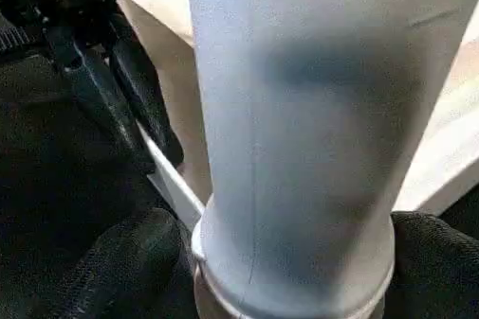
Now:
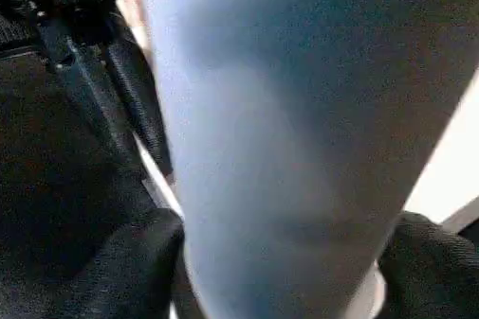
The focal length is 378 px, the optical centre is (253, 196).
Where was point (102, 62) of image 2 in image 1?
[106, 63]
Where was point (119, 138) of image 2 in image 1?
[127, 135]
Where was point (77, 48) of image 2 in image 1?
[82, 51]
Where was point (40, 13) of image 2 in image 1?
[45, 19]
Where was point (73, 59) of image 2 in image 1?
[79, 61]
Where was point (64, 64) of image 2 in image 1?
[71, 67]
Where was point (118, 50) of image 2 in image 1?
[121, 50]
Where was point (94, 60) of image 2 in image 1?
[98, 60]
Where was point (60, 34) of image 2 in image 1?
[65, 38]
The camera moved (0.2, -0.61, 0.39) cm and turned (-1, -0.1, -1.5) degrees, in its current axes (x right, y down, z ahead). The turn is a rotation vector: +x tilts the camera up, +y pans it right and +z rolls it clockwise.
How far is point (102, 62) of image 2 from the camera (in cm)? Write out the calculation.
Match in image 1: (106, 63)
Lens distortion: small
With the camera's turn undone = (106, 63) rotated by (1, 0.1, 1.5) degrees = (109, 52)
Disparity in y = 52 − 62 = -10 px
Pixels from centre = 52 − 196 = -144 px
Depth = (focal length × move down − pixels from centre × move ahead) ÷ disparity = (378 × (-0.61) − (-144) × 0.39) ÷ (-10) = (-230.58 − (-56.16)) ÷ (-10) = -174.42 ÷ (-10) = 17.4 cm
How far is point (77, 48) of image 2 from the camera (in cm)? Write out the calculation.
Match in image 1: (82, 51)
Lens distortion: small
With the camera's turn undone = (82, 51) rotated by (1, 0.1, 1.5) degrees = (86, 39)
Disparity in x = 86 − 77 = 9 px, too small to triangulate
Depth by eye ≈ 17.0 cm
